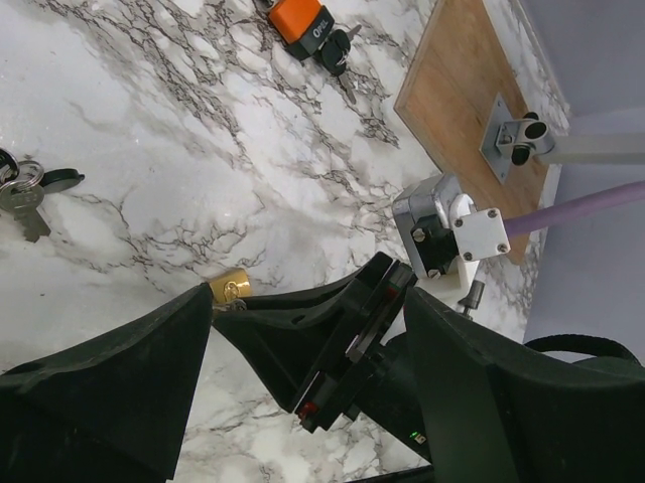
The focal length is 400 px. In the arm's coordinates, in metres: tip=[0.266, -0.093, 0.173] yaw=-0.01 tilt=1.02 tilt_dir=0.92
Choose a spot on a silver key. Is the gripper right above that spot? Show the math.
Silver key: at (21, 203)
Spot straight below the gripper: (146, 253)
Error right in the picture ≈ -0.065 m
Error up in the picture ≈ 0.034 m
Picture right, in the arm's axes = (cos(yaw), sin(yaw)) = (cos(-0.01), sin(-0.01)) = (1.000, -0.010)
Picture up, in the arm's axes = (-sin(yaw), cos(yaw)) = (0.010, 1.000)
Move = error right × picture right + error up × picture up = -0.065 × (1.000, -0.010) + 0.034 × (0.010, 1.000) = (-0.065, 0.035) m
Goal = tip + move = (0.266, -0.093) + (-0.065, 0.035) = (0.201, -0.058) m
Length of the move = √((-0.065)² + 0.035²) = 0.074 m
Lined up (within 0.02 m)? 0.074 ≥ 0.02, so no
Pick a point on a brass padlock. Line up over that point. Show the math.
Brass padlock: at (232, 286)
Spot straight below the gripper: (146, 253)
Error right in the picture ≈ 0.057 m
Error up in the picture ≈ -0.029 m
Picture right, in the arm's axes = (cos(yaw), sin(yaw)) = (cos(-0.01), sin(-0.01)) = (1.000, -0.010)
Picture up, in the arm's axes = (-sin(yaw), cos(yaw)) = (0.010, 1.000)
Move = error right × picture right + error up × picture up = 0.057 × (1.000, -0.010) + (-0.029) × (0.010, 1.000) = (0.057, -0.030) m
Goal = tip + move = (0.266, -0.093) + (0.057, -0.030) = (0.323, -0.123) m
Length of the move = √(0.057² + (-0.030)²) = 0.064 m
Already lined up (within 0.02 m)? 0.064 ≥ 0.02, so no
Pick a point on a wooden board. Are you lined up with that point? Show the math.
Wooden board: at (460, 69)
Spot straight below the gripper: (146, 253)
Error right in the picture ≈ 0.381 m
Error up in the picture ≈ 0.195 m
Picture right, in the arm's axes = (cos(yaw), sin(yaw)) = (cos(-0.01), sin(-0.01)) = (1.000, -0.010)
Picture up, in the arm's axes = (-sin(yaw), cos(yaw)) = (0.010, 1.000)
Move = error right × picture right + error up × picture up = 0.381 × (1.000, -0.010) + 0.195 × (0.010, 1.000) = (0.383, 0.191) m
Goal = tip + move = (0.266, -0.093) + (0.383, 0.191) = (0.649, 0.098) m
Length of the move = √(0.383² + 0.191²) = 0.428 m
Lined up (within 0.02 m)? 0.428 ≥ 0.02, so no
